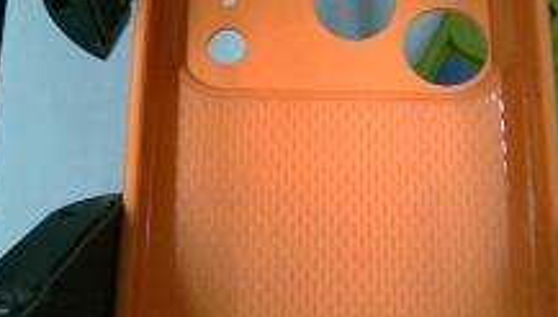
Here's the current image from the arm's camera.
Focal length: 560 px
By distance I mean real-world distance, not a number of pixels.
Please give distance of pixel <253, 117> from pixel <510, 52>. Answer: Approx. 1.8in
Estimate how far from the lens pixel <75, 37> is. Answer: Approx. 4.0in
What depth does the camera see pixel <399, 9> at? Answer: Approx. 3.9in
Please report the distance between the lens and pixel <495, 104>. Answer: Approx. 3.7in
